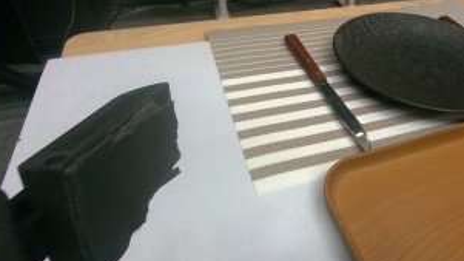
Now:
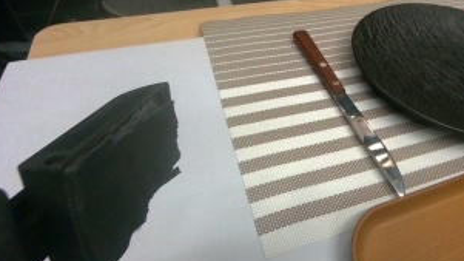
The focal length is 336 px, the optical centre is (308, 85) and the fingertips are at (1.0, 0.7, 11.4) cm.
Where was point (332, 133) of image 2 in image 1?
[314, 111]
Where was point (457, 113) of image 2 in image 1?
[422, 95]
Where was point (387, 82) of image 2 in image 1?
[363, 73]
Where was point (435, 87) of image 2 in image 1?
[403, 77]
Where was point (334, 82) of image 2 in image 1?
[318, 73]
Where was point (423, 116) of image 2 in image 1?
[393, 97]
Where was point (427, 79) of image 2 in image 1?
[397, 71]
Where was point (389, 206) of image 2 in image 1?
[357, 157]
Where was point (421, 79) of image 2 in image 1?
[392, 71]
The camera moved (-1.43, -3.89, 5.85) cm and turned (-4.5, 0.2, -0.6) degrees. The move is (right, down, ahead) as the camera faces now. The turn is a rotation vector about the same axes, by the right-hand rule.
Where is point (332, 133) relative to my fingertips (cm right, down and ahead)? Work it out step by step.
Same point in image 1: (314, 111)
Lens distortion: small
With the camera's turn undone = (314, 111) rotated by (4.5, -0.2, 0.6) degrees = (313, 85)
Disparity in y = 85 - 133 = -48 px
Pixels from centre = 85 - 85 = 0 px
Depth = (focal length · move down - pixels from centre · move ahead) / disparity = (336 · (-3.89) - 0 · 5.85) / (-48) = (-1307.04 - 0) / (-48) = -1307.04 / (-48) = 27.2 cm
Right of the camera = (x - centre x) · depth / focal length = (332 - 308) · 27.2 / 336 = 1.9 cm
Down from the camera = (y - centre y) · depth / focal length = (133 - 85) · 27.2 / 336 = 3.9 cm
From the fingertips = (right, down, depth) - fingertips = (1.9, 3.9, 27.2) - (1.0, 0.7, 11.4) = (0.9, 3.2, 15.8) cm
Would closing now pinch that exact spot? no
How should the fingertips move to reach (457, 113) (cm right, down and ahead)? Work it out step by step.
Same point in image 1: (422, 95)
Lens distortion: small
With the camera's turn undone = (422, 95) rotated by (4.5, -0.2, 0.6) degrees = (421, 70)
Disparity in y = 70 - 113 = -43 px
Pixels from centre = 70 - 85 = -15 px
Depth = (focal length · move down - pixels from centre · move ahead) / disparity = (336 · (-3.89) - (-15) · 5.85) / (-43) = (-1307.04 - (-87.75)) / (-43) = -1219.29 / (-43) = 28.4 cm
Right of the camera = (x - centre x) · depth / focal length = (457 - 308) · 28.4 / 336 = 12.6 cm
Down from the camera = (y - centre y) · depth / focal length = (113 - 85) · 28.4 / 336 = 2.4 cm
From the fingertips = (right, down, depth) - fingertips = (12.6, 2.4, 28.4) - (1.0, 0.7, 11.4) = (11.6, 1.7, 17.0) cm
Would closing now pinch that exact spot? no
